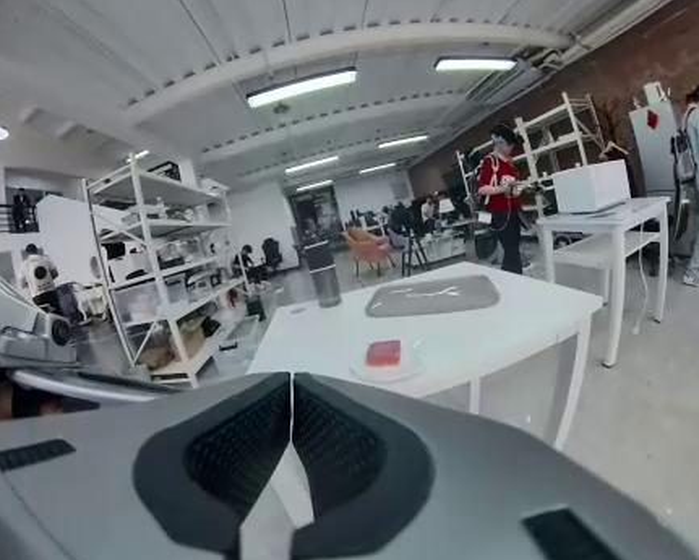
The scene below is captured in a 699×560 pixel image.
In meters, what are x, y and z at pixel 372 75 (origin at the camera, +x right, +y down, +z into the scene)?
(0.451, -2.822, 2.826)

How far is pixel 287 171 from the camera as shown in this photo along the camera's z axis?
15.665ft

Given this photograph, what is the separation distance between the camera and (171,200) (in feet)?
7.941

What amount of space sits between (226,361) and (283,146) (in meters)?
4.012

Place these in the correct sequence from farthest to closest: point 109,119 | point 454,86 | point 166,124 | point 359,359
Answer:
point 454,86 > point 166,124 > point 109,119 > point 359,359

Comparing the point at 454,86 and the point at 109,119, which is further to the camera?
the point at 454,86

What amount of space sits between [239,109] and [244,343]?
9.984 feet

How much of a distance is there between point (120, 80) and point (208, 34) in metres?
1.003

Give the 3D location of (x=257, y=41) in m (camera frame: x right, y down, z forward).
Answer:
(-0.756, -2.247, 1.580)

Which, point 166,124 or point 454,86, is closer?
point 166,124

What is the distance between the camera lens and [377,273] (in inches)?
177.59

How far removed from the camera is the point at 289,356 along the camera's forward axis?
0.573 m

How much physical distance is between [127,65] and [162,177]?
1.169 metres

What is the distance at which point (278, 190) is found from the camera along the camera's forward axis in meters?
5.019

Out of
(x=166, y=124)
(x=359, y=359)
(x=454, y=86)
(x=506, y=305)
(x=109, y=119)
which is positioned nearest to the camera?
(x=359, y=359)

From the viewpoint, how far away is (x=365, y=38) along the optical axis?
1.797 metres

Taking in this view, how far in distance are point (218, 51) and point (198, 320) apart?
8.800 ft

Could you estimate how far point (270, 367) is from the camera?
530 millimetres

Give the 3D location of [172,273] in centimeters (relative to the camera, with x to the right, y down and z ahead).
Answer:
(-151.3, -2.8, 177.6)

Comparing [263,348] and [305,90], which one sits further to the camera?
[305,90]

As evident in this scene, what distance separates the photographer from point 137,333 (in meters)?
1.750

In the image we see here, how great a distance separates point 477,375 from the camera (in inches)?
17.65

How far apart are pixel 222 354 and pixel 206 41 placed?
2.867m
